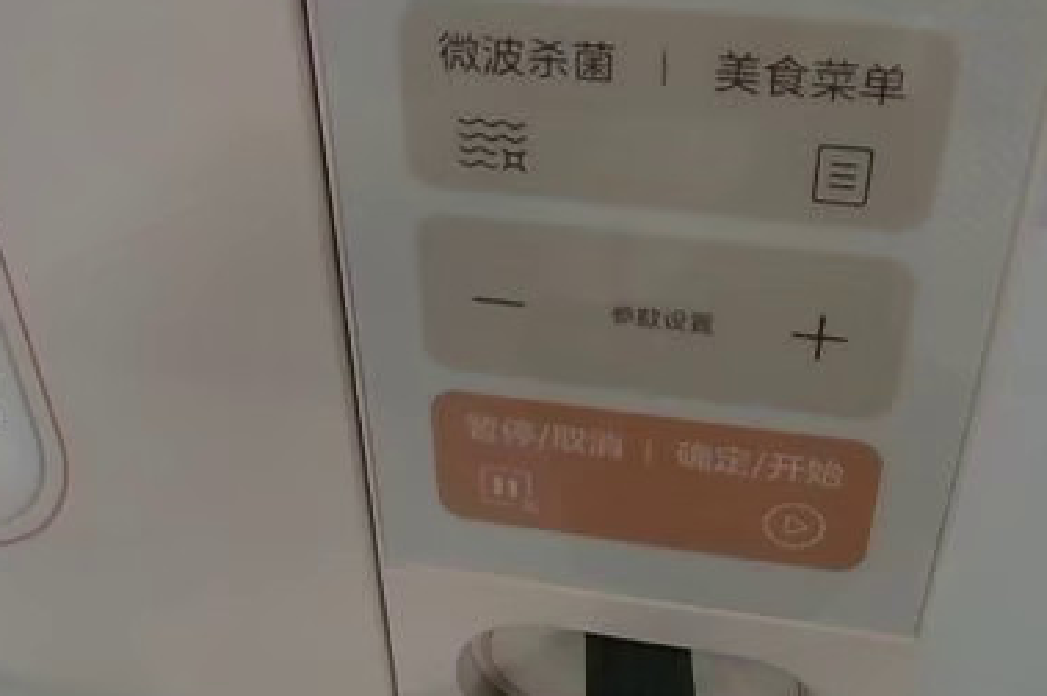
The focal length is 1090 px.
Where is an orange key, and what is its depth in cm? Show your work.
Location: (653, 479)
Edges: (434, 455), (873, 509)
Size in the image = sqrt((873 - 434)^2 + (509 - 455)^2) = 442 px
Physical size ≈ 5.8 cm
Depth = focal length * physical size / size in the image = 1090 * 5.8 / 442 = 14.3 cm
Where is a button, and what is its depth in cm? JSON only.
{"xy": [523, 667], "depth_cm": 17.1}
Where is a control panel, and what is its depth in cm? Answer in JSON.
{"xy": [653, 128], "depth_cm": 11.7}
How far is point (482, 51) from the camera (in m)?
0.12
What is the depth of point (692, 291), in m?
0.13
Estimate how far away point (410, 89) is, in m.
0.12
